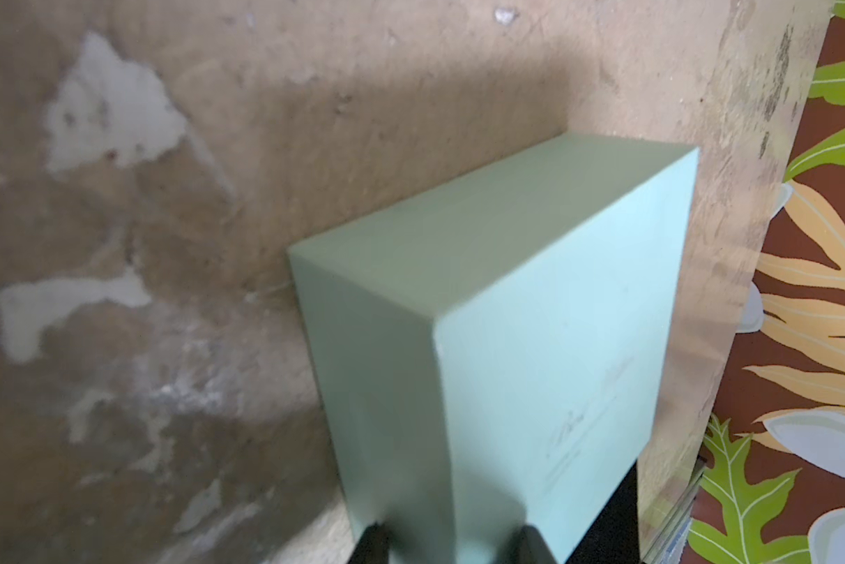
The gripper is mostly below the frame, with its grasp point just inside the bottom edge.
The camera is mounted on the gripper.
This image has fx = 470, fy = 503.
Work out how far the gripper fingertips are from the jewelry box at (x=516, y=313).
5.4 cm

